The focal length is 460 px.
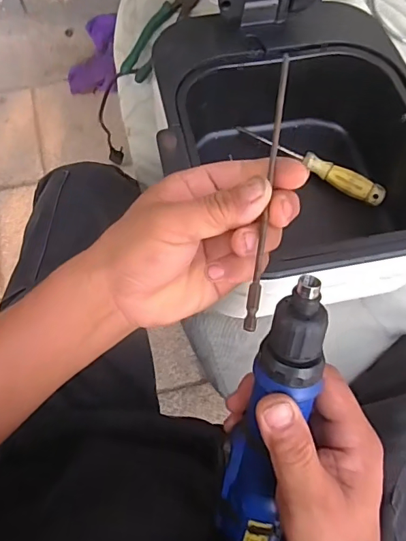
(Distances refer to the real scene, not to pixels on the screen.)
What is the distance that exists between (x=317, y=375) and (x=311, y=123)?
403 millimetres

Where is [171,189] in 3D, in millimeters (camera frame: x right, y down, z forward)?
(-21, -55, 306)

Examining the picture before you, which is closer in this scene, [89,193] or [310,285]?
[310,285]

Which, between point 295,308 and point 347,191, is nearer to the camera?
point 295,308

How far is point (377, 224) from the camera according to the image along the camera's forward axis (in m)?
0.56

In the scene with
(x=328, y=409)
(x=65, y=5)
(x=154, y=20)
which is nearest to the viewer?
(x=328, y=409)

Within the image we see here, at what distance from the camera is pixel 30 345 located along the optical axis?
1.022 ft

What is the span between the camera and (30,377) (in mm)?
319

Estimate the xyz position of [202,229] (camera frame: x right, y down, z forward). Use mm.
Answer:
(0, -25, 280)

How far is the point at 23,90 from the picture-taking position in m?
1.01

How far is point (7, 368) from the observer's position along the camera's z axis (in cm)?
31.1

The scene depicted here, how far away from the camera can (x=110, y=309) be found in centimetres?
31.8

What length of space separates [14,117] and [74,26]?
0.27 m

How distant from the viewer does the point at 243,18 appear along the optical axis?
20.06 inches

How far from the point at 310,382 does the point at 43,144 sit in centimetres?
91.2

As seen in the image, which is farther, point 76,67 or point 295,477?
point 76,67

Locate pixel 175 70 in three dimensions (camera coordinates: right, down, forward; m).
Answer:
(-0.030, -0.216, 0.478)

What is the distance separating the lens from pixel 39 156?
1.01 m

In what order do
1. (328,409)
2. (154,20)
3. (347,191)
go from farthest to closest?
1. (154,20)
2. (347,191)
3. (328,409)

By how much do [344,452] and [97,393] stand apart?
0.865 ft

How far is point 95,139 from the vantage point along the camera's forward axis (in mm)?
1039

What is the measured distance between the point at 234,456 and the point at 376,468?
100mm

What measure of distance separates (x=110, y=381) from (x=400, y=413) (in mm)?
288
